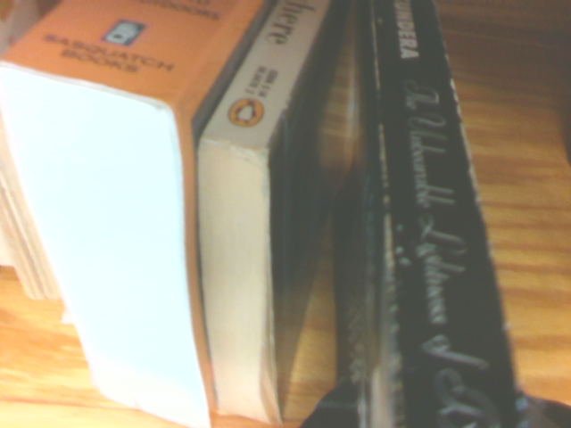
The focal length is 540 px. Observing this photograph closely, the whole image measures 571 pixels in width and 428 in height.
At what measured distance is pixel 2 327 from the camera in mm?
237

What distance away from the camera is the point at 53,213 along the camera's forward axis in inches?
5.32

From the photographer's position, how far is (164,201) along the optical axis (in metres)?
0.124

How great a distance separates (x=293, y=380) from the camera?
237 millimetres

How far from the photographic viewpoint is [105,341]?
0.588 ft

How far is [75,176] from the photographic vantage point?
0.406 ft

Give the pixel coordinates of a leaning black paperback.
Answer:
(427, 233)

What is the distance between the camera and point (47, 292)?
0.791 ft
